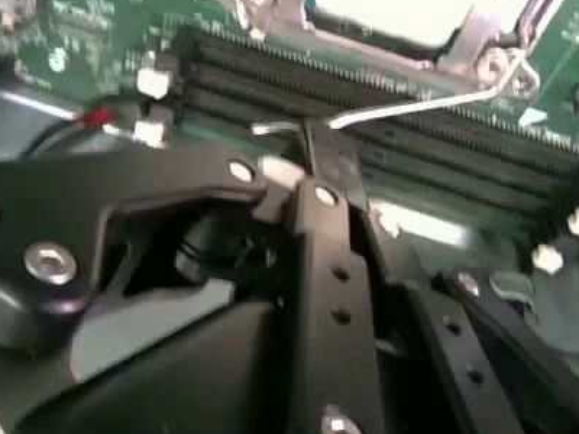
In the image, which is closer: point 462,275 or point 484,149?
point 462,275

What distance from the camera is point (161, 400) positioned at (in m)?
0.067

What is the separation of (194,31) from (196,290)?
97mm

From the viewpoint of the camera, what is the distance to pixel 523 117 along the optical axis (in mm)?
179

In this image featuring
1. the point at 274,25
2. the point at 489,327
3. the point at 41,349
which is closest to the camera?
the point at 41,349

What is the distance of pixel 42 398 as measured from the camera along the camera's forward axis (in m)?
0.067

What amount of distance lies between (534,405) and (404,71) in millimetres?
104

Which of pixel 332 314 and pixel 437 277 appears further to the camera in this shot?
pixel 437 277

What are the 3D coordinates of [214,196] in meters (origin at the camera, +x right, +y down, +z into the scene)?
(-0.014, -0.004, 0.104)

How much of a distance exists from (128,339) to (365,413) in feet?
0.354

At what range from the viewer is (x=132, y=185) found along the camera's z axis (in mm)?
93

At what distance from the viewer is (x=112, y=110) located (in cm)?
18.2

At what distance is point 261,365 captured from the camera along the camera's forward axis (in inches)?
3.15

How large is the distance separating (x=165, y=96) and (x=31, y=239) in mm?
118

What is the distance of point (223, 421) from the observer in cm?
6.9

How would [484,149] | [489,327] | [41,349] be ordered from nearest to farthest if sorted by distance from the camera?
[41,349], [489,327], [484,149]

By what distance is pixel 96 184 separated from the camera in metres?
0.089

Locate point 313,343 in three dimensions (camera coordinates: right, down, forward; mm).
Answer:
(3, 17, 77)

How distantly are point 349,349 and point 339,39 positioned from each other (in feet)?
0.368

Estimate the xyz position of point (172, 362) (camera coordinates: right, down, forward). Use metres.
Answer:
(-0.015, 0.018, 0.073)

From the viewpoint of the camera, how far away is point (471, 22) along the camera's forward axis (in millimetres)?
152

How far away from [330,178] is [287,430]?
3.18 inches

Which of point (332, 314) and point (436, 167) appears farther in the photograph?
point (436, 167)
